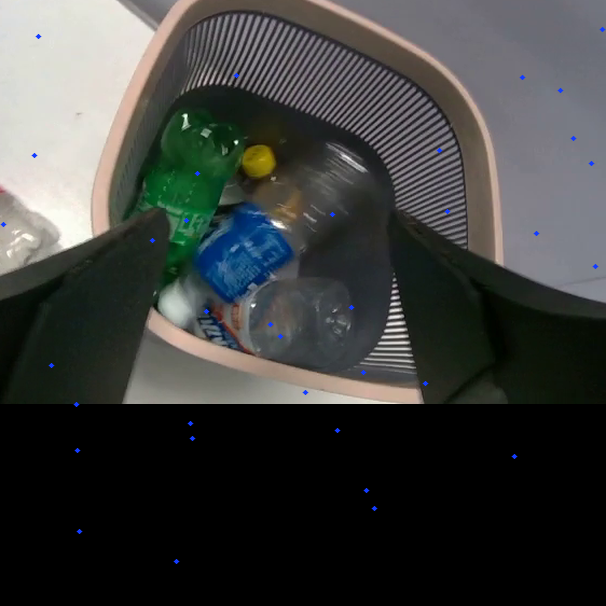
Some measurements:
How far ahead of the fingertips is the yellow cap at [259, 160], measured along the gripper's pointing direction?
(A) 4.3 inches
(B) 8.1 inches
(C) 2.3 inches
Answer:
B
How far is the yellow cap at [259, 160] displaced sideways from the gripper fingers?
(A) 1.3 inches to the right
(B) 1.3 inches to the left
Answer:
B
